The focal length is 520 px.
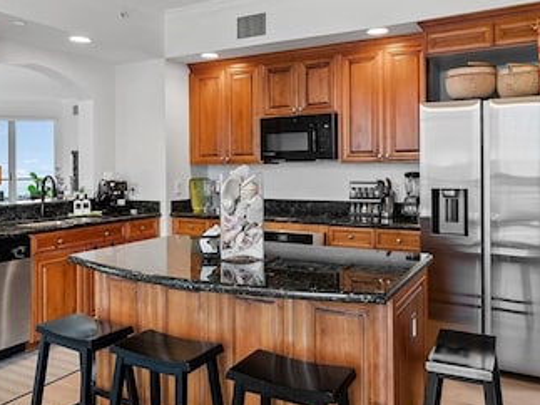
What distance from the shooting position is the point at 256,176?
2.43 meters

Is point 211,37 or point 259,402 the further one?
point 211,37

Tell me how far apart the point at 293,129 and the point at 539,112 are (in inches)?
83.2

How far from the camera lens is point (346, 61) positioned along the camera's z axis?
447 centimetres

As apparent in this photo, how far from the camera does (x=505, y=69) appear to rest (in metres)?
3.40

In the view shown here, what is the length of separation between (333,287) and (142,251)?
1.25m

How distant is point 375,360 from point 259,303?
21.1 inches

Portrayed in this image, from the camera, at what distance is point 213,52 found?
15.7ft

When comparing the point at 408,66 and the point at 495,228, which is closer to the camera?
the point at 495,228

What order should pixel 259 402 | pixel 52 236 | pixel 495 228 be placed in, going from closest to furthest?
1. pixel 259 402
2. pixel 495 228
3. pixel 52 236

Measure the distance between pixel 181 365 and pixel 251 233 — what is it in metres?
0.71

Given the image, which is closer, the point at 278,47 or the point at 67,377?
the point at 67,377

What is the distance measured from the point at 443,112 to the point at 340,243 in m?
1.38

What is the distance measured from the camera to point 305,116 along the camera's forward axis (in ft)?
15.3

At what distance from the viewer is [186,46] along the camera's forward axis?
485 cm

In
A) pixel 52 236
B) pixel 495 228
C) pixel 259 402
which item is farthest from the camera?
pixel 52 236

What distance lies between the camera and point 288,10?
14.1 feet

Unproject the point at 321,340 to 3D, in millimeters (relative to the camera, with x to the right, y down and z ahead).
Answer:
(213, 555, 2163)

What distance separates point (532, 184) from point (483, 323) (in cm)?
96

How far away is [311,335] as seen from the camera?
2.18m

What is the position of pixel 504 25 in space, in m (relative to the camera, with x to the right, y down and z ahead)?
(1.64, -1.24, 3.56)

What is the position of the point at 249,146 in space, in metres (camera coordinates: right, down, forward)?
(-0.19, -0.55, 5.02)

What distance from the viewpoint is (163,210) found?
204 inches
